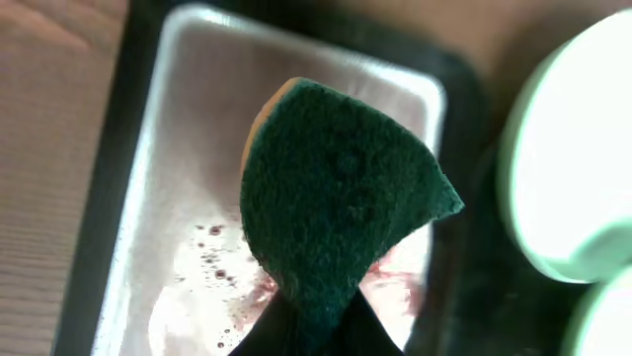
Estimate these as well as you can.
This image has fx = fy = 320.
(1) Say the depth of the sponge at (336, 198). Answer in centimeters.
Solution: 7.6 centimeters or so.
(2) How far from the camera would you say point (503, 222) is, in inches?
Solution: Looks like 9.0 inches.
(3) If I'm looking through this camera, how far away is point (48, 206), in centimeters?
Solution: Depth: 16.1 centimeters.
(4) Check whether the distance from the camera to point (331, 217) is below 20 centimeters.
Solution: yes
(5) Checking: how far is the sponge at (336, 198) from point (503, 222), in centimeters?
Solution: Around 20.2 centimeters, point to point.
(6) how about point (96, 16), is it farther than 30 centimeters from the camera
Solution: no
